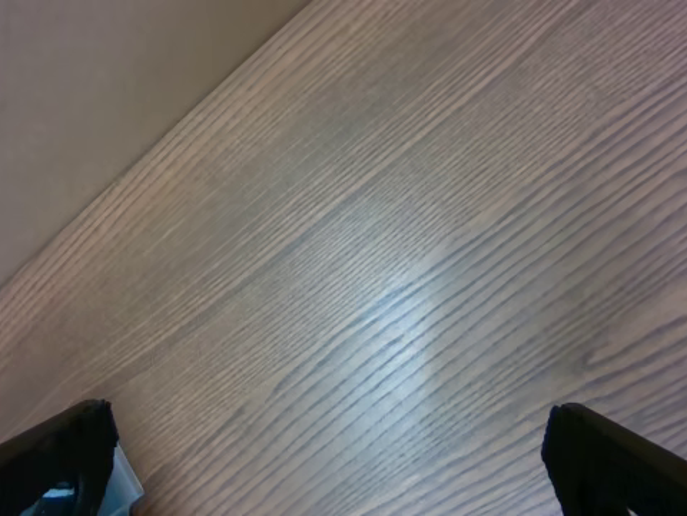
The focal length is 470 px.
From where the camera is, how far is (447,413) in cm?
35.7

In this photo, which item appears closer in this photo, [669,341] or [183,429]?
[669,341]

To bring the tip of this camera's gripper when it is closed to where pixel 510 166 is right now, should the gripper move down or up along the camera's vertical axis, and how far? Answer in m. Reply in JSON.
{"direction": "up", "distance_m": 0.106}

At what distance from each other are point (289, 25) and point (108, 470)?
0.42 m

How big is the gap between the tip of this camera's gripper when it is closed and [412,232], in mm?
295

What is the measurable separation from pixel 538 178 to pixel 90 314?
1.393 ft

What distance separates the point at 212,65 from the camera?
0.42m

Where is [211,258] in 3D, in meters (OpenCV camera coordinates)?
(-0.121, 0.001, 0.422)

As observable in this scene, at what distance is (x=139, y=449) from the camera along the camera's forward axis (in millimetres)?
419

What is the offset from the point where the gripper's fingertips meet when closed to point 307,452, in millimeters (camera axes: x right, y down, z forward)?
(-27, 125, 286)

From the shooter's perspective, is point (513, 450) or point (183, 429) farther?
point (183, 429)

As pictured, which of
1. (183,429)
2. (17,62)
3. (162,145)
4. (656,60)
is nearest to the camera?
(17,62)

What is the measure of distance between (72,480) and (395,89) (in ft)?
1.24

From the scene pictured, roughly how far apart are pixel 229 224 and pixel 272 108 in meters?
0.11

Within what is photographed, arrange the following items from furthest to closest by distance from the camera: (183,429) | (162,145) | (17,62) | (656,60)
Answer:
(162,145), (183,429), (656,60), (17,62)

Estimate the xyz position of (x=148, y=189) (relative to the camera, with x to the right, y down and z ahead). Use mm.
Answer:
(-191, -66, 446)

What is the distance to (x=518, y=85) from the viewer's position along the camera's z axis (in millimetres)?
371

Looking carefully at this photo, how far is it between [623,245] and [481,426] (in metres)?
0.17

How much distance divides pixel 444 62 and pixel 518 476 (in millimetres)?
328

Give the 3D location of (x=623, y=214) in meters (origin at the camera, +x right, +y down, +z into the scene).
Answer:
(0.204, -0.032, 0.343)

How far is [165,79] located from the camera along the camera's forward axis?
0.40m

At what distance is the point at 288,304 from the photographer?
398mm

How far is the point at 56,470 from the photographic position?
0.07 meters

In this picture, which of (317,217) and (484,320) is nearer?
(484,320)

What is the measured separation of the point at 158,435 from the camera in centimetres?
41.6

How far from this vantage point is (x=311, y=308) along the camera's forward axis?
393 millimetres

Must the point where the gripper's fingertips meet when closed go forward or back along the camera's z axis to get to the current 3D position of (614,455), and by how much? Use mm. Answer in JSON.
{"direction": "back", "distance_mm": 20}
